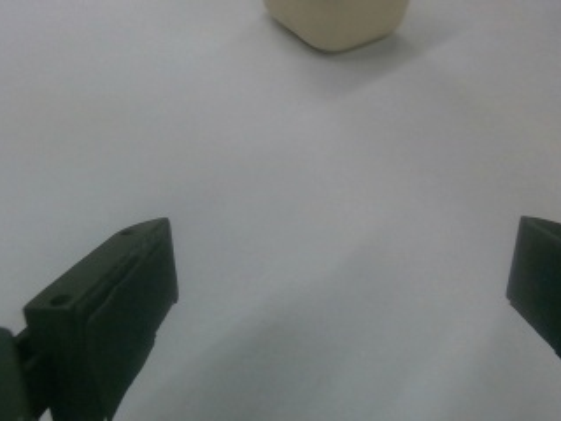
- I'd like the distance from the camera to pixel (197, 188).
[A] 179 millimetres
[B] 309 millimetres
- A
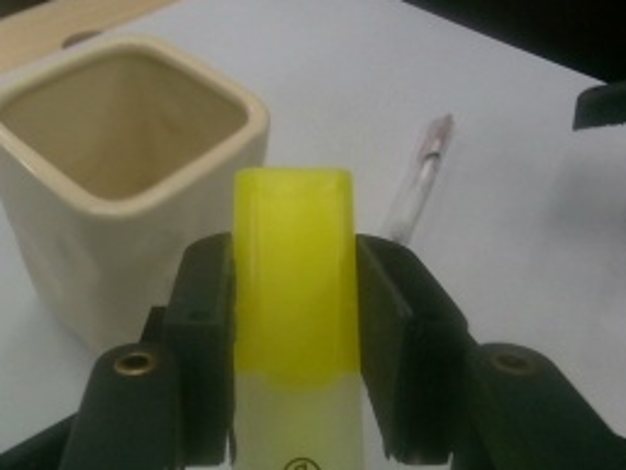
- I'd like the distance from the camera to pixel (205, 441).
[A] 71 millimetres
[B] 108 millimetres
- A
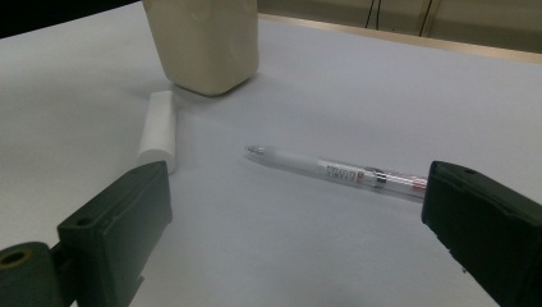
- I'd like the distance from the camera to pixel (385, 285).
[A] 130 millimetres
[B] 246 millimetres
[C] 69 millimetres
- A
